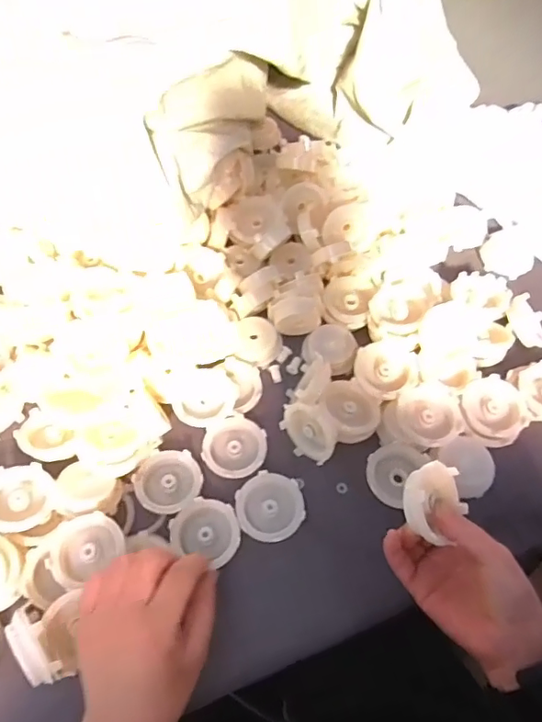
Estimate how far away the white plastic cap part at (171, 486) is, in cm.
43.5
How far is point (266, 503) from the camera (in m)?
0.419
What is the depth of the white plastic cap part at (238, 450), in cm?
44.9
